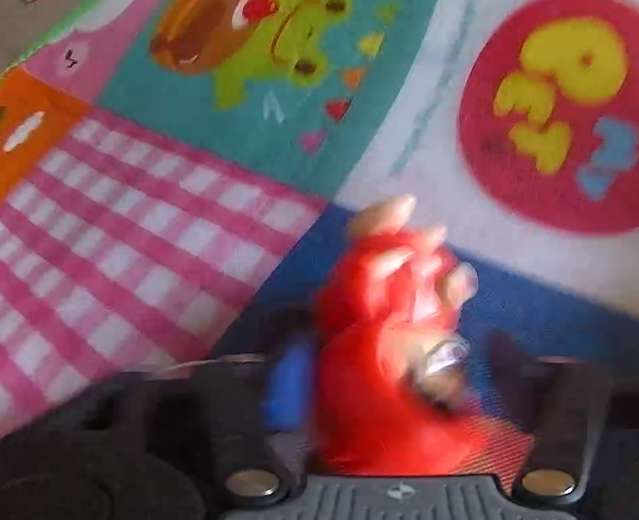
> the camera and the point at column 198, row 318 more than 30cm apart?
no
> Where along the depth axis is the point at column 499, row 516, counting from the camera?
5.1cm
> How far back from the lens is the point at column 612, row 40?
18.1cm
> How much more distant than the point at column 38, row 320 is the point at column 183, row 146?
5.4cm
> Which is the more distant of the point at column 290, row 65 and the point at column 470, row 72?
the point at column 290, row 65
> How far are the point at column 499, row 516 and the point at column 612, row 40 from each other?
21.3cm
